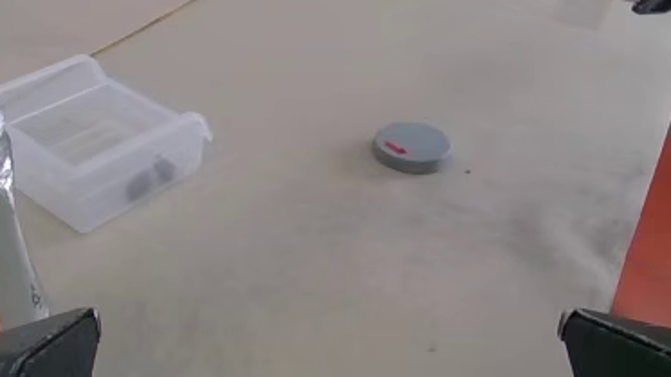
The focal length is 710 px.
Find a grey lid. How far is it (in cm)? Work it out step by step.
Location: (412, 147)
Edge pixels: (374, 148), (451, 148)
Span in the image = 451 - 374 = 77 px
Physical span ~ 4.8 cm
Depth = focal length * physical span / span in the image = 710 * 4.8 / 77 = 44.3 cm
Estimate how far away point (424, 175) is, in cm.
42.9
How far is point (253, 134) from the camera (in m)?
0.45
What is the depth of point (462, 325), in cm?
33.9
